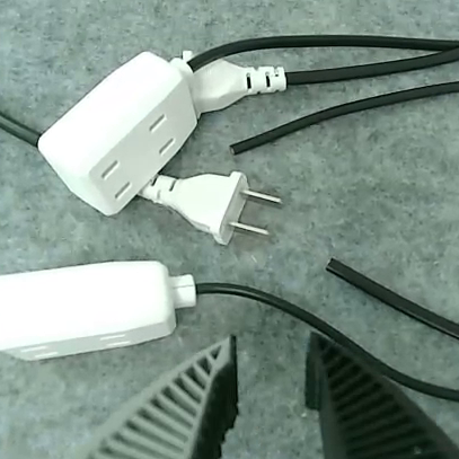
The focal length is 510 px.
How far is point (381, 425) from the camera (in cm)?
9.9
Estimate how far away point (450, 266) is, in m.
0.19
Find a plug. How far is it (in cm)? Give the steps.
Location: (210, 201)
Endpoints: (196, 227), (227, 176)
Apparent size = sqrt((227 - 196)^2 + (227 - 176)^2) = 60 px
True size ≈ 2.1 cm
Depth = focal length * true size / apparent size = 510 * 2.1 / 60 = 17.9 cm
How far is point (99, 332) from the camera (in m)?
0.15
